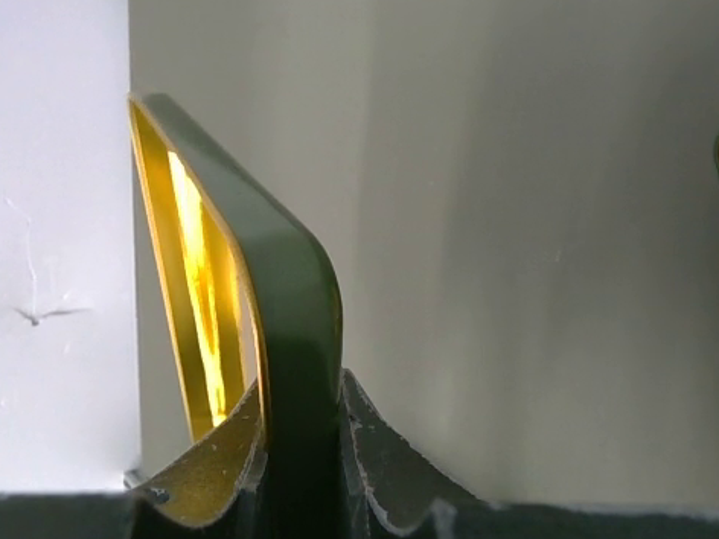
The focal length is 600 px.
Query: I'd like the distance from the camera to pixel (370, 233).
[a] 203 millimetres
[b] 416 millimetres
[c] 99 millimetres
Result: b
Query: Tell me the distance between the camera and pixel (14, 296).
[a] 453 millimetres
[b] 730 millimetres
Result: b
Query: What depth would a depth sensor at the camera report for pixel (692, 320)?
[a] 266 millimetres
[b] 1681 millimetres
[c] 909 millimetres
[d] 491 millimetres
Result: a
